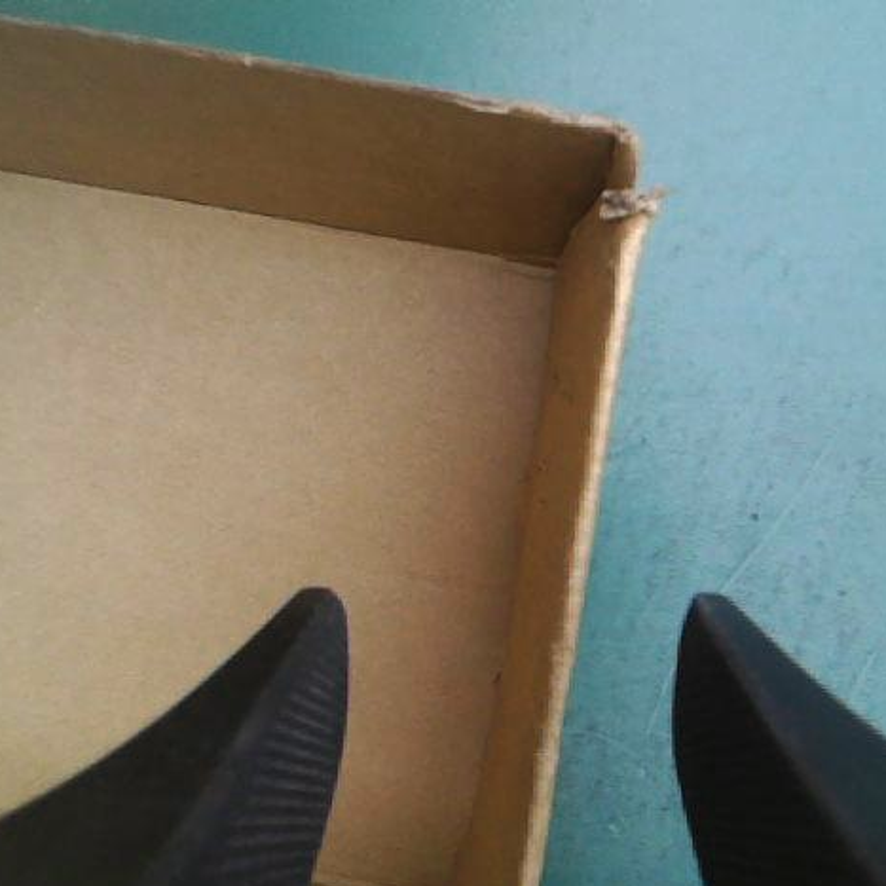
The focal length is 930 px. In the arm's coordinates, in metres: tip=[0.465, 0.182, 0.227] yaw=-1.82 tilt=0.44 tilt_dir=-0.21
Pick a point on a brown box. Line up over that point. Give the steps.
Brown box: at (257, 331)
Where the gripper would land: (512, 570)
Offset right in the image ≈ -0.072 m
Offset up in the image ≈ 0.065 m
Image right, in the arm's axes = (cos(yaw), sin(yaw)) = (cos(-1.82), sin(-1.82)) = (-0.247, -0.969)
Image up, in the arm's axes = (-sin(yaw), cos(yaw)) = (0.969, -0.247)
Move = offset right × image right + offset up × image up = -0.072 × (-0.247, -0.969) + 0.065 × (0.969, -0.247) = (0.081, 0.054) m
New position = tip + move = (0.465, 0.182) + (0.081, 0.054) = (0.546, 0.236) m
Distance to move = √(0.081² + 0.054²) = 0.097 m
Lined up before the move (within 0.02 m)? 0.097 ≥ 0.02, so no
